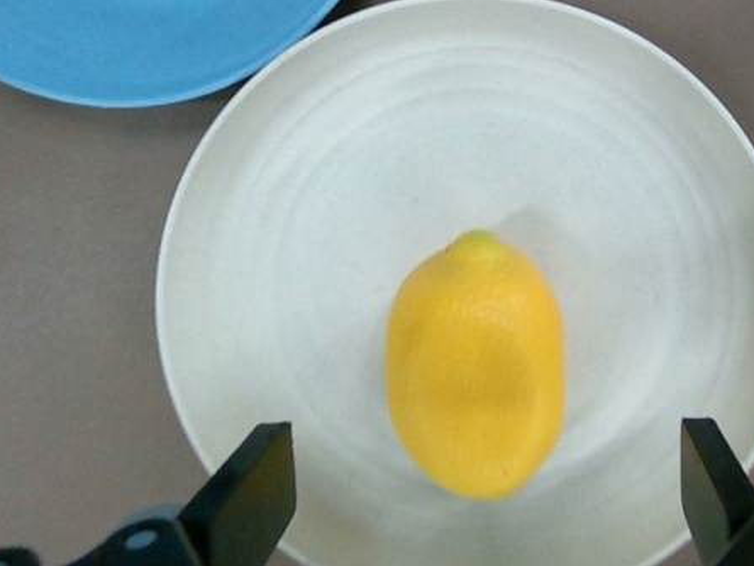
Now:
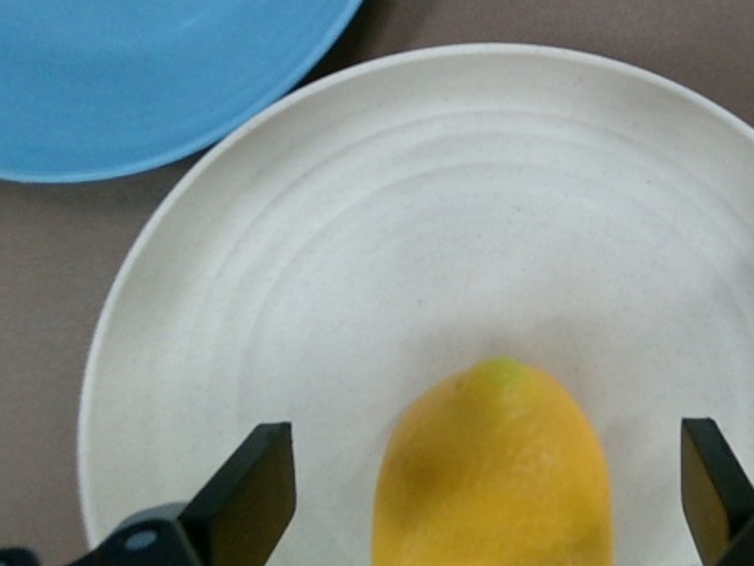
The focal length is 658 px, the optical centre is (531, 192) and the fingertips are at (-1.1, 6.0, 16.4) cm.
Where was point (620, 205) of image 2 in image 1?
[572, 121]
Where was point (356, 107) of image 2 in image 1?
[363, 45]
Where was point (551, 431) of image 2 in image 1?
[516, 281]
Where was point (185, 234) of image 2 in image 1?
[231, 146]
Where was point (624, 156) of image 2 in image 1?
[574, 81]
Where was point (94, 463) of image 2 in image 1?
[167, 326]
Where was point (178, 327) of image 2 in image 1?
[225, 225]
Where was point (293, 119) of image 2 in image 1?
[314, 54]
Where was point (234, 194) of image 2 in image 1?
[267, 116]
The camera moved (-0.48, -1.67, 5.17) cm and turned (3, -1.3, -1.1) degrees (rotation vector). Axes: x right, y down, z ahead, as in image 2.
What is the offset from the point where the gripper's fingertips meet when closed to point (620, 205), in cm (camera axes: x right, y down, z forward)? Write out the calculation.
Match in image 1: (572, 121)
Lens distortion: small
Without the rotation = (572, 121) rotated by (-3, 1.3, 1.1) degrees = (588, 157)
Parallax in y = 157 - 205 = -48 px
Pixels from centre = 157 - 192 = -35 px
Depth = (focal length * move down - pixels from centre * move ahead) / parallax = (658 * (-1.67) - (-35) * 5.17) / (-48) = (-1098.86 - (-180.95)) / (-48) = -917.91 / (-48) = 19.1 cm
Right of the camera = (x - centre x) * depth / focal length = (620 - 531) * 19.1 / 658 = 2.6 cm
Down from the camera = (y - centre y) * depth / focal length = (205 - 192) * 19.1 / 658 = 0.4 cm
Offset = (right, down, depth) - fingertips = (2.6, 0.4, 19.1) - (-1.1, 6.0, 16.4) = (3.7, -5.6, 2.7) cm
Would closing now pinch that exact spot? no
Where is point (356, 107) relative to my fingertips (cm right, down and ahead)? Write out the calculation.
Match in image 1: (363, 45)
Lens distortion: small
Without the rotation = (363, 45) rotated by (-3, 1.3, 1.1) degrees = (383, 78)
Parallax in y = 78 - 107 = -29 px
Pixels from centre = 78 - 192 = -114 px
Depth = (focal length * move down - pixels from centre * move ahead) / parallax = (658 * (-1.67) - (-114) * 5.17) / (-29) = (-1098.86 - (-589.38)) / (-29) = -509.48 / (-29) = 17.6 cm
Right of the camera = (x - centre x) * depth / focal length = (356 - 531) * 17.6 / 658 = -4.7 cm
Down from the camera = (y - centre y) * depth / focal length = (107 - 192) * 17.6 / 658 = -2.3 cm
Offset = (right, down, depth) - fingertips = (-4.7, -2.3, 17.6) - (-1.1, 6.0, 16.4) = (-3.6, -8.3, 1.2) cm
Would closing now pinch that exact spot? no
